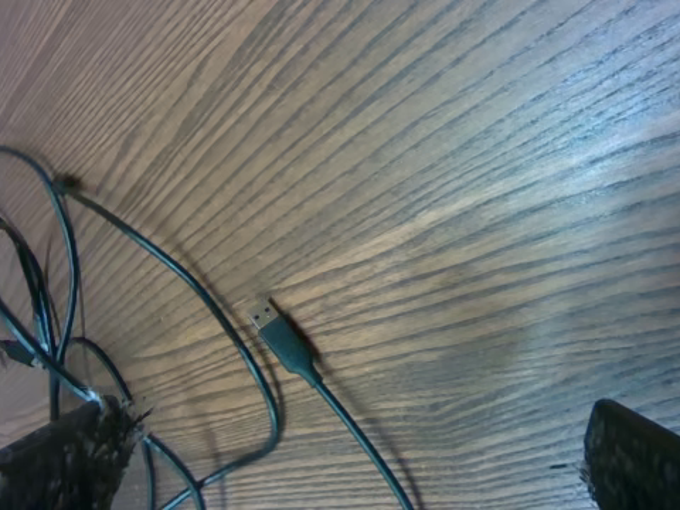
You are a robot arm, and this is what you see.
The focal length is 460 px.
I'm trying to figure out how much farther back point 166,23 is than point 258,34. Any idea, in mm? 33 millimetres more distance.
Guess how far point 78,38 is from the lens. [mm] That's 288 millimetres.
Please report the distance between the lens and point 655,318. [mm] Maybe 138 millimetres.
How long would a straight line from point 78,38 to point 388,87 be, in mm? roughly 221 millimetres
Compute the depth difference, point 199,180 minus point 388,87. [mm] 68 millimetres more distance.
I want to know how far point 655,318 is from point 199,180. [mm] 212 millimetres or so.
